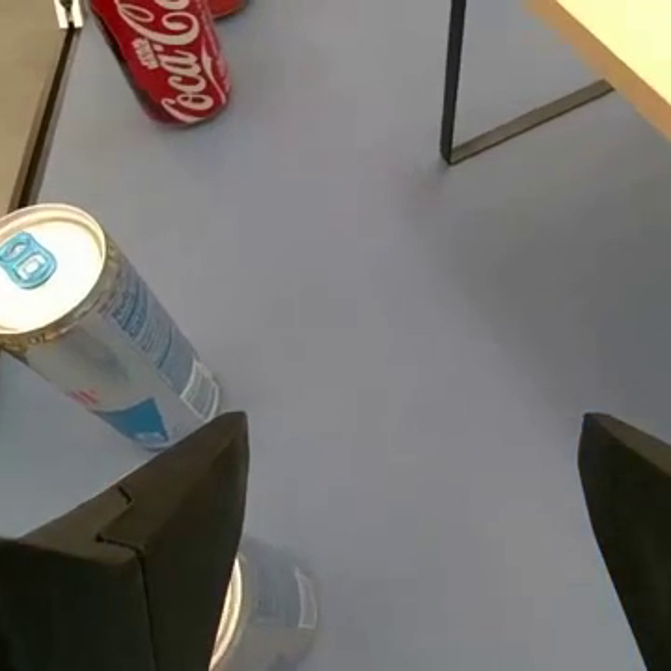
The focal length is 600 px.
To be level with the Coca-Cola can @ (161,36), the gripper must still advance 29.2 cm.
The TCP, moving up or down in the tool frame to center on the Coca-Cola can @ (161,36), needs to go 9.9 cm up.
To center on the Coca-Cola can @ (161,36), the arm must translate left.
